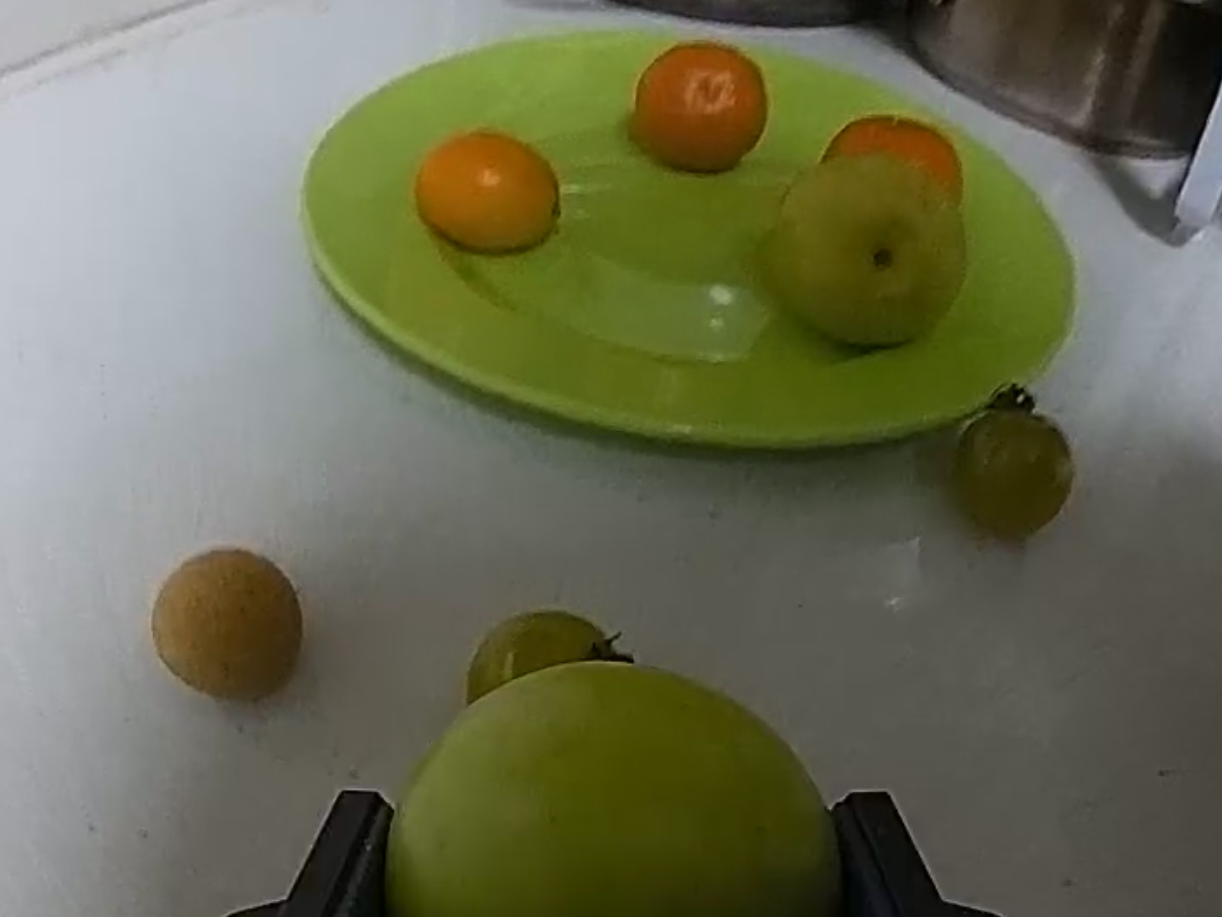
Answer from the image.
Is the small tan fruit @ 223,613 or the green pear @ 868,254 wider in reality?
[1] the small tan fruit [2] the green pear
[2] the green pear
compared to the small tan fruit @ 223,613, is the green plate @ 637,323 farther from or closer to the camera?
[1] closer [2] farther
[2] farther
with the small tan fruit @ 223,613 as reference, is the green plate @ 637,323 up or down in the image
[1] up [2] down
[1] up
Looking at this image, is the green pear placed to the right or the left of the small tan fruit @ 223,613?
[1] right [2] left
[1] right
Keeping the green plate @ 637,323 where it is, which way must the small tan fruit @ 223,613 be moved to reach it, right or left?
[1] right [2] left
[1] right
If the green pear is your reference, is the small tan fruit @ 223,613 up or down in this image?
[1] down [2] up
[1] down
